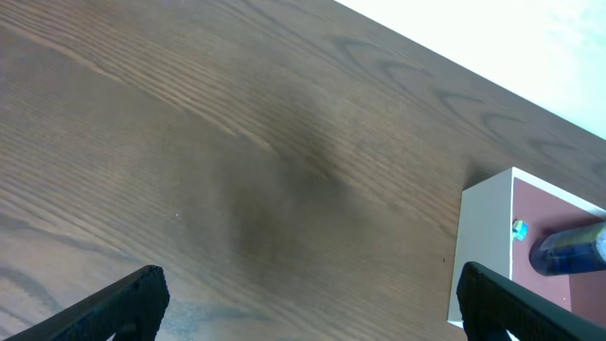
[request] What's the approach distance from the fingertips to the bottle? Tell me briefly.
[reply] Roughly 21.8 centimeters ahead of the tips.
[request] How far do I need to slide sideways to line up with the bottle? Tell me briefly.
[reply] Roughly 32.2 centimeters right.
